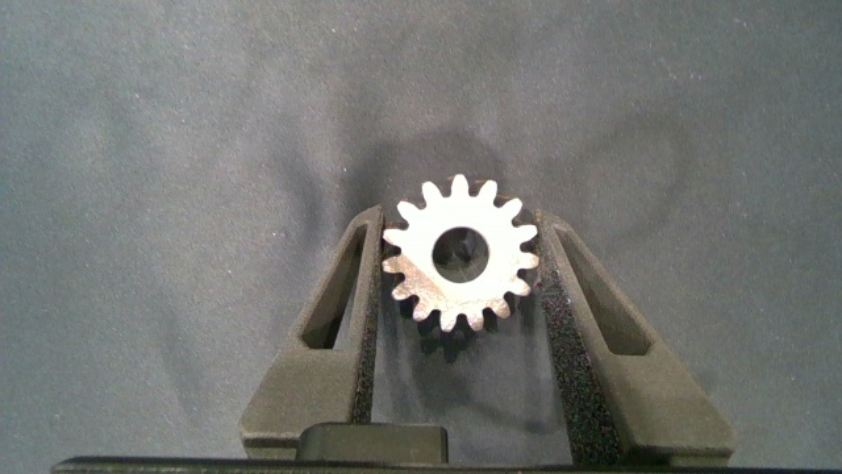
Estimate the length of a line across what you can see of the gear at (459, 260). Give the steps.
Actual size ≈ 3.8 cm
Edges: (456, 175), (462, 313)
Size in pixels = sqrt((462 - 456)^2 + (313 - 175)^2) = 138 px
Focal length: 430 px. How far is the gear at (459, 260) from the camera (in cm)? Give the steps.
Distance = focal length * actual size / size in pixels = 430 * 3.8 / 138 = 11.8 cm
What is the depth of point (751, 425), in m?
0.15
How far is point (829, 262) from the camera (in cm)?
14.3
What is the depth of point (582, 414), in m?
0.08
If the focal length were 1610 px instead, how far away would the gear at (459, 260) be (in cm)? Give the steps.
Distance = focal length * actual size / size in pixels = 1610 * 3.8 / 138 = 44.3 cm
